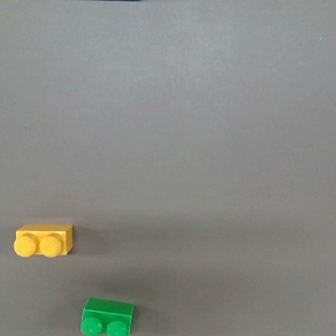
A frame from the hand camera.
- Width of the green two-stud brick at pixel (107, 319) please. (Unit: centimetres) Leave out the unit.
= 6.3
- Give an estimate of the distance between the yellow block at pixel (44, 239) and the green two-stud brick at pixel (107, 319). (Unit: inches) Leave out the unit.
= 5.0
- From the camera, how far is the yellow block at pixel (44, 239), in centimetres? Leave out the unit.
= 52.8
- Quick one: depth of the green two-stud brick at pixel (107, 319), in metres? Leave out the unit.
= 0.553
